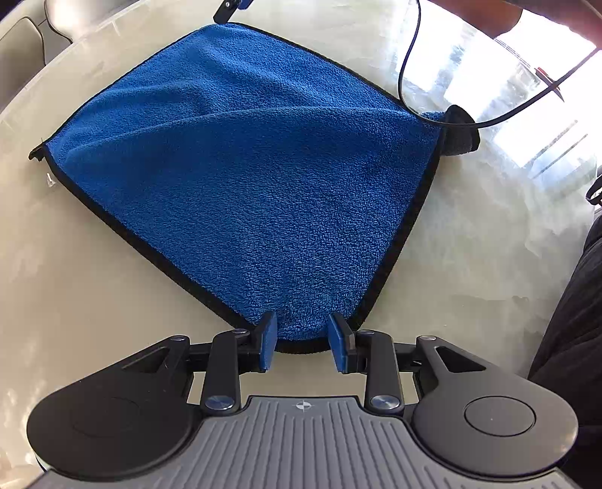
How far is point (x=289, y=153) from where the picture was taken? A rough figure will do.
18 cm
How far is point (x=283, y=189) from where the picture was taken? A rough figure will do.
18 cm
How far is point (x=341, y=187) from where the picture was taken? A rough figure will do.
18 cm
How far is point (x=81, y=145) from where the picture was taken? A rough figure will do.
19 cm
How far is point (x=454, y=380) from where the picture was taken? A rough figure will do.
6 cm
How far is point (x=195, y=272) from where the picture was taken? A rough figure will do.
16 cm
